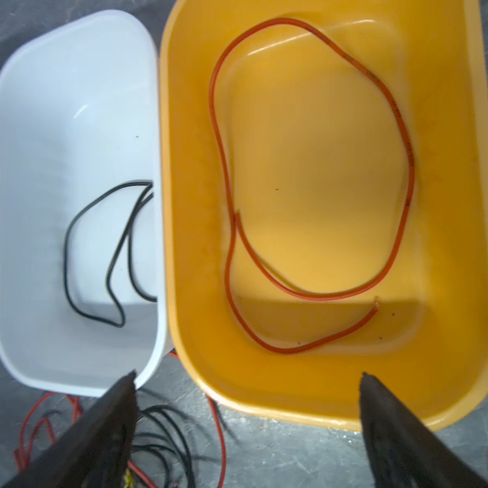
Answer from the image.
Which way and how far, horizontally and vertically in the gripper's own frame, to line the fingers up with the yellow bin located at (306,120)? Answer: Shift 4.6 centimeters to the right and 6.7 centimeters up.
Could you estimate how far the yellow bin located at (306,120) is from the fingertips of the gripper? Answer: My estimate: 17.4 centimeters.
